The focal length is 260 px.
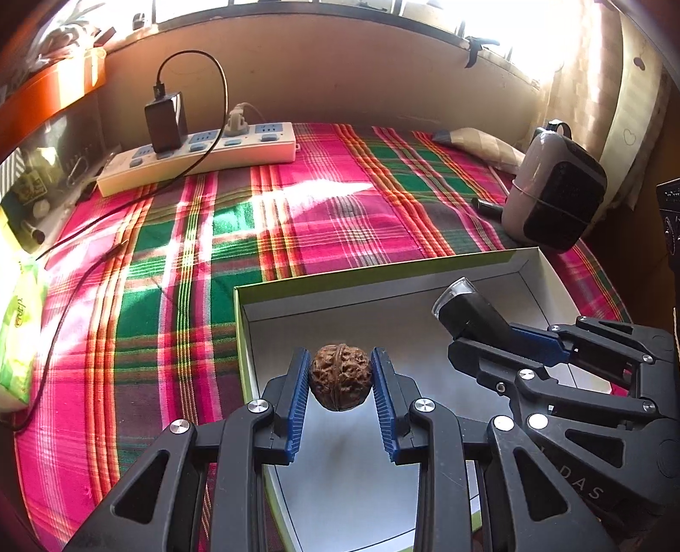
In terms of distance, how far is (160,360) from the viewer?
0.411ft

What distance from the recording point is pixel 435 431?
0.063 m

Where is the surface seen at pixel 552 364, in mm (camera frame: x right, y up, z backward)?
(112, -45, -99)

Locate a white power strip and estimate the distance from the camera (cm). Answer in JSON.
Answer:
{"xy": [193, 154], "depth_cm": 23.2}

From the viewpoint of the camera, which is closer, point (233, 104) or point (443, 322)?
point (443, 322)

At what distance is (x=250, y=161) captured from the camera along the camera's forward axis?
0.846 feet

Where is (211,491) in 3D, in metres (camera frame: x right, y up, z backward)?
(-0.065, -0.107, -0.087)

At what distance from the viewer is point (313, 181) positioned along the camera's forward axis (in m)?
0.251

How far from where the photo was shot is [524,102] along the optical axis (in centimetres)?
41.0

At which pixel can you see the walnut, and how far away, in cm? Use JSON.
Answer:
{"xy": [340, 377], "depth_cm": 10.2}

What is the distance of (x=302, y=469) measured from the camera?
0.337 feet

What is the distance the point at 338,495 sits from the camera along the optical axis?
0.096 meters

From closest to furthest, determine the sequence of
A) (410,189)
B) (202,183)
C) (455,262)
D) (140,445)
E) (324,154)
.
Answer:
(140,445) < (455,262) < (202,183) < (410,189) < (324,154)

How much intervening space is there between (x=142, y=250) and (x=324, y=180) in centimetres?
18.4

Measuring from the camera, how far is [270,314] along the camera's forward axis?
5.76 inches

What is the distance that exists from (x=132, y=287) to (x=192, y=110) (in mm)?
359

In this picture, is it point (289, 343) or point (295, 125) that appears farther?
point (295, 125)

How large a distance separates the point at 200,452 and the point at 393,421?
0.199 ft

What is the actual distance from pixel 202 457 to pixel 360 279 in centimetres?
11.6

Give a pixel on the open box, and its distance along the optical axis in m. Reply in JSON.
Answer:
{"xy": [553, 280], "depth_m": 0.170}

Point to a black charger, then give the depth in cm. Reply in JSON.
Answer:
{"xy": [165, 122], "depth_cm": 20.5}
